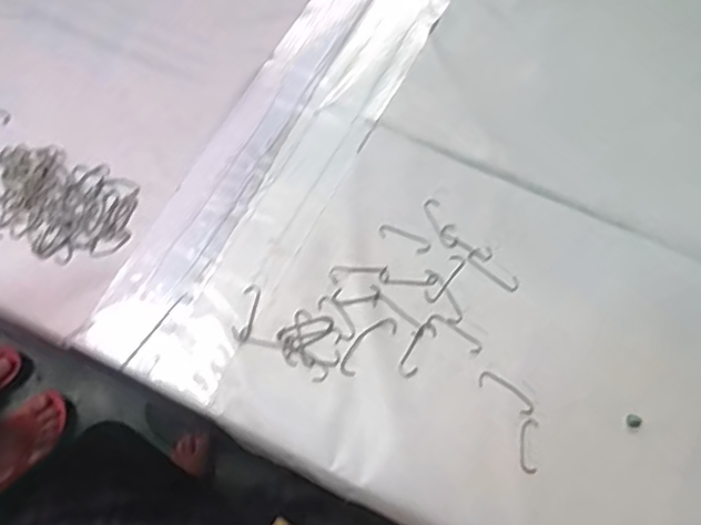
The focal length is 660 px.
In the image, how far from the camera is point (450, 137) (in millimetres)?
530

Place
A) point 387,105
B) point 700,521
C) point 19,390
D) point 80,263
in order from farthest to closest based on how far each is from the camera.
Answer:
point 19,390 → point 387,105 → point 80,263 → point 700,521

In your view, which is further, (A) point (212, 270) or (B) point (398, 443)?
(A) point (212, 270)

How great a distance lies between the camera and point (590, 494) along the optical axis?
0.426 meters

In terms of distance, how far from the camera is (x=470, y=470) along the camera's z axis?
433 mm

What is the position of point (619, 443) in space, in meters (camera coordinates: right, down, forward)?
(0.179, 0.121, 0.440)

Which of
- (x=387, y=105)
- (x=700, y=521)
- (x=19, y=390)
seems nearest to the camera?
(x=700, y=521)

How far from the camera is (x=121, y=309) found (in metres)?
0.475

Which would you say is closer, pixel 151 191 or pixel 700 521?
pixel 700 521

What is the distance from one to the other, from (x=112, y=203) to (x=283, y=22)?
21.6 centimetres

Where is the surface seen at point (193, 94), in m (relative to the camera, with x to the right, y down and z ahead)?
(-0.130, -0.139, 0.546)

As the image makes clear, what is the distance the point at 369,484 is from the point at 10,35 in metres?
0.477

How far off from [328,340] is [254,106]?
0.206 m

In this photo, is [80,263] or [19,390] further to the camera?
[19,390]

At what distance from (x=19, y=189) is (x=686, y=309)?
0.503 m

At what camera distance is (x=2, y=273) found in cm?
48.7

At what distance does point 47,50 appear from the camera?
0.556 meters

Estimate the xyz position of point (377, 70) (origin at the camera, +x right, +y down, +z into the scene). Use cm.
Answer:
(2.3, -16.2, 55.4)

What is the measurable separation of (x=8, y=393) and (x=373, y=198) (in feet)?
3.536

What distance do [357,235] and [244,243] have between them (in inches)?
3.35

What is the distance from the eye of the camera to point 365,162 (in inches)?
20.39

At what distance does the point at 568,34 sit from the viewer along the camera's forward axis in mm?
573

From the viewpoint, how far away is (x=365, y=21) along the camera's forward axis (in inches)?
22.64
